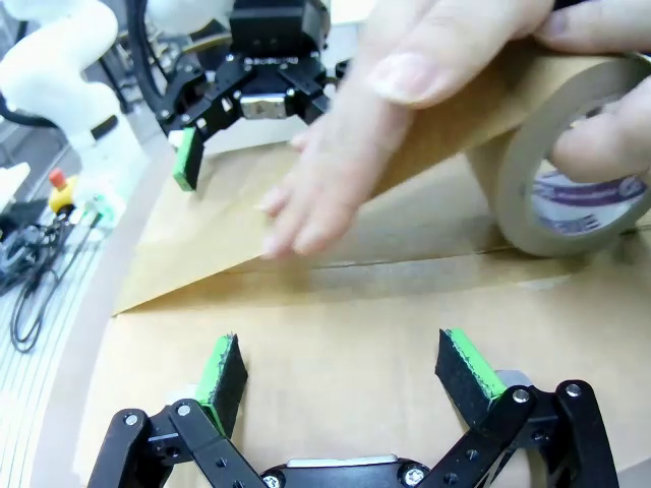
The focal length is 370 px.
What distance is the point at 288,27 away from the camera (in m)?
0.207

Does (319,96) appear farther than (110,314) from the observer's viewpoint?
No

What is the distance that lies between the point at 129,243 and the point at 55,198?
0.475 meters

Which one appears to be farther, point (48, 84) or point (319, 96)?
point (48, 84)

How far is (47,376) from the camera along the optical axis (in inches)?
17.17

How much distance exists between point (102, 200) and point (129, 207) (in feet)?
0.710

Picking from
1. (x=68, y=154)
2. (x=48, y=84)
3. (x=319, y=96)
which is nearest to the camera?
(x=319, y=96)

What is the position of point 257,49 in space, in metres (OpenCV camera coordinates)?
(-0.046, -0.138, 0.225)

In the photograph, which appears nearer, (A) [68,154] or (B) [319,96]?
(B) [319,96]

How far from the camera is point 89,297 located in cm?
33.9

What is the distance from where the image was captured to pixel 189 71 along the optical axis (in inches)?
9.04

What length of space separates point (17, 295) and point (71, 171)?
2.232 meters

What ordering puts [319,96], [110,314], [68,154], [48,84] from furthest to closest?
[68,154] → [48,84] → [110,314] → [319,96]

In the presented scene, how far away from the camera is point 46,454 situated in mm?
228

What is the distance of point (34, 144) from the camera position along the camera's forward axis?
2.417 m

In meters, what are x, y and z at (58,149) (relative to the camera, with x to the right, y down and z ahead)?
(-2.313, -0.883, 2.543)

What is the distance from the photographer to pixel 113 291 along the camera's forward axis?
1.118ft

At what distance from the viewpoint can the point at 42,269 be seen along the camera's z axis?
1.891ft

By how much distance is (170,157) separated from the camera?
48.6cm

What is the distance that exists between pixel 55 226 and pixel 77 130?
28.8cm

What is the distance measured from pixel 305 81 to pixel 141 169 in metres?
0.488

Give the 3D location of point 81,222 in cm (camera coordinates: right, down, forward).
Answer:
(-45.5, -5.6, 58.9)

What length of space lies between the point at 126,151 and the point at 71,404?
0.444 meters
